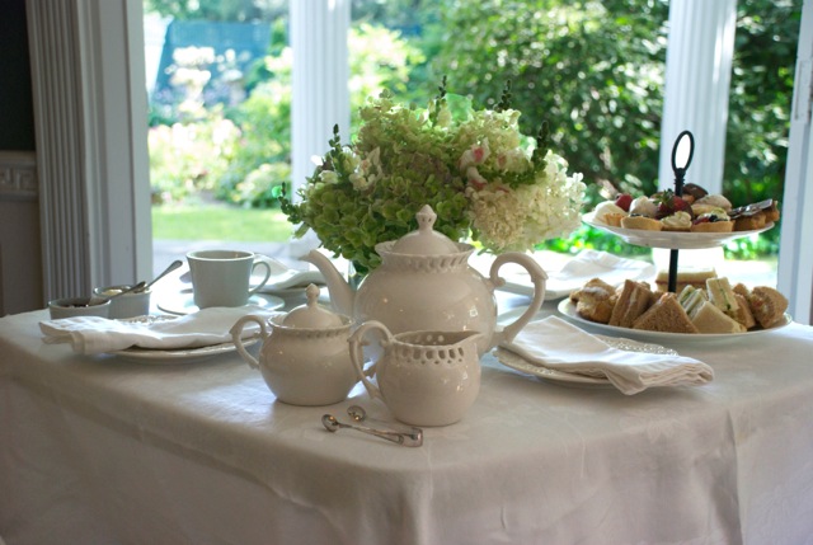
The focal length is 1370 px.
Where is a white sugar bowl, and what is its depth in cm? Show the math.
Pixel: (302, 353)
Opposite edges: (248, 315), (351, 388)
Span in pixels = sqrt((351 - 248)^2 + (388 - 315)^2) = 126 px
Physical span ≈ 12.0 cm
Depth = focal length * physical span / span in pixels = 1370 * 12.0 / 126 = 130.5 cm
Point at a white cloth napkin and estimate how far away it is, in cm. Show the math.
Pixel: (151, 333)
Opposite edges: (45, 338), (276, 313)
Span in pixels = sqrt((276 - 45)^2 + (338 - 313)^2) = 232 px
Physical span ≈ 24.4 cm
Depth = focal length * physical span / span in pixels = 1370 * 24.4 / 232 = 144.1 cm
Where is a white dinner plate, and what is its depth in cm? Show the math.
Pixel: (659, 337)
Opposite edges: (558, 309), (792, 322)
Span in pixels = sqrt((792 - 558)^2 + (322 - 309)^2) = 234 px
Physical span ≈ 27.8 cm
Depth = focal length * physical span / span in pixels = 1370 * 27.8 / 234 = 162.8 cm
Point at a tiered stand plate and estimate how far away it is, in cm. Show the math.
Pixel: (671, 235)
Opposite edges: (582, 220), (770, 228)
Span in pixels = sqrt((770 - 582)^2 + (228 - 220)^2) = 188 px
Physical span ≈ 22.0 cm
Depth = focal length * physical span / span in pixels = 1370 * 22.0 / 188 = 160.3 cm
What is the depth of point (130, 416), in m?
1.341
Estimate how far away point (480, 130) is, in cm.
149.1
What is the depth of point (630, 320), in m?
1.557
